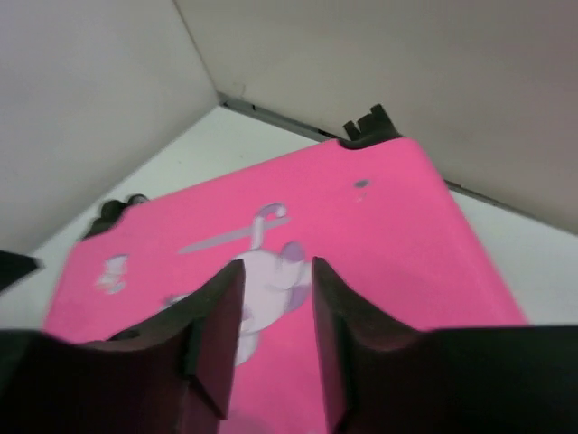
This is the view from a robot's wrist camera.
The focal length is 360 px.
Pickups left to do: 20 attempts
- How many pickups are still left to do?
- There are 20 attempts left to do.
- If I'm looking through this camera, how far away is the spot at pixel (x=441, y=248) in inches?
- Around 9.9 inches.
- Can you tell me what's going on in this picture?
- A dark two-fingered gripper hovers over a bright pink, flat item with a pale cartoon-like print, which lies on a white surface with black pieces at its edges.
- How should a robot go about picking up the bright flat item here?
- Grip it gently by an edge
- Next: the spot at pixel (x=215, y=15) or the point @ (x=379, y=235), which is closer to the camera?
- The point @ (x=379, y=235).
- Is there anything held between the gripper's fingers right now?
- No, the fingers are apart with nothing visibly held between them.
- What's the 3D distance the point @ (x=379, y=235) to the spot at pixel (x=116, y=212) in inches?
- Around 11.6 inches.
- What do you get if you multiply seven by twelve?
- Eighty-four
